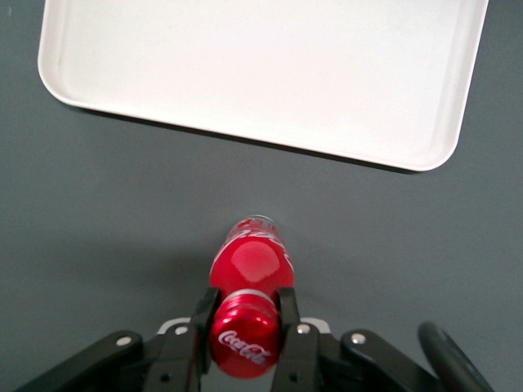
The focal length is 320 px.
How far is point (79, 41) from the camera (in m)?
0.275
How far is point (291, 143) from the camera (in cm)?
28.6
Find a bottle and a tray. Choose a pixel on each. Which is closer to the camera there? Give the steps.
Bottle: pixel (251, 267), depth: about 16.1 cm
Tray: pixel (364, 81), depth: about 28.8 cm
Compare the depths: 16.1 < 28.8
Closer: bottle
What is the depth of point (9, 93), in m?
0.276
